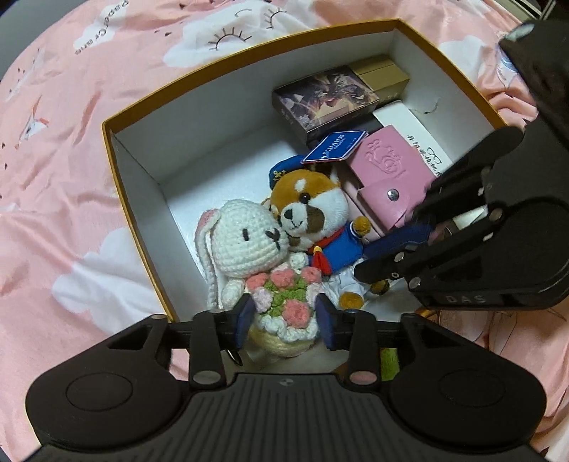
The white crochet bunny at column 245, row 242 has a depth from the camera of 7 inches.
The depth of the pink snap wallet at column 391, row 174 is 8 inches.
The orange-rimmed white box at column 249, row 60 has a depth from the camera of 7 inches.
The depth of the fox plush at column 309, row 210 is 8 inches.
